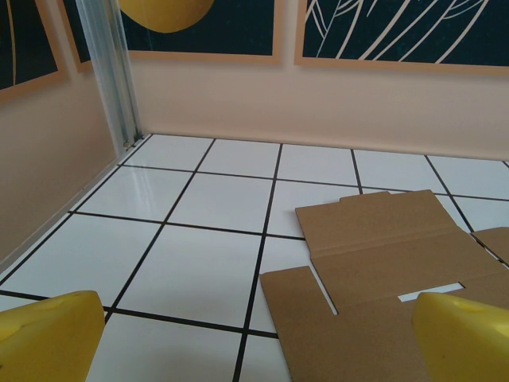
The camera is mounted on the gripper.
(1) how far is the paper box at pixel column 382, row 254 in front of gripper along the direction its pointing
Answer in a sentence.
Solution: Only counting the approach direction, the paper box at pixel column 382, row 254 is forward of the fingertip plane by 0.155 meters.
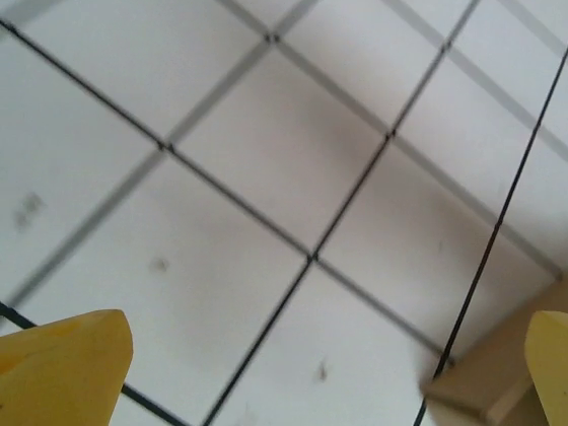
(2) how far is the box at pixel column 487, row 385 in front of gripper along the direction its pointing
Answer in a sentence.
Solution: Only counting the approach direction, the box at pixel column 487, row 385 is forward of the fingertip plane by 0.066 meters.
